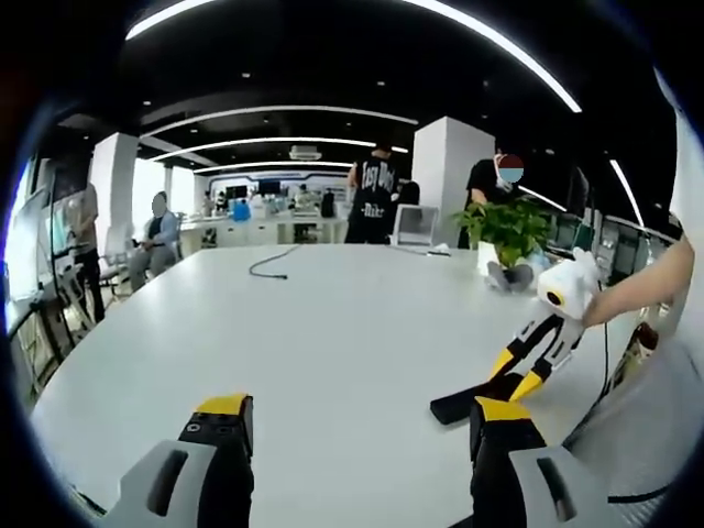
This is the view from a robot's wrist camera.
Q1. Is the surface at column 229, row 155 less than 1100 centimeters out from the lens?
A1. Yes

Q2. Give me the depth of the surface at column 465, row 457. [centimeters]
A2. 16.5 centimeters

Q3. Distance from camera to the surface at column 257, row 266: does it exceed 36 centimeters?
A3. Yes

Q4. I need to know if the surface at column 372, row 388 is closer than 10 centimeters to the camera.
A4. No

Q5. Distance to the surface at column 193, row 184 exceeds distance to the surface at column 431, row 457 by how much? [centimeters]
A5. 432.9 centimeters

Q6. Quick sanity check: the surface at column 359, row 110 more than 200 centimeters out from the camera?
A6. Yes

Q7. Let me check the distance from the surface at column 372, row 388 to the surface at column 431, row 457. [centimeters]
A7. 11.5 centimeters

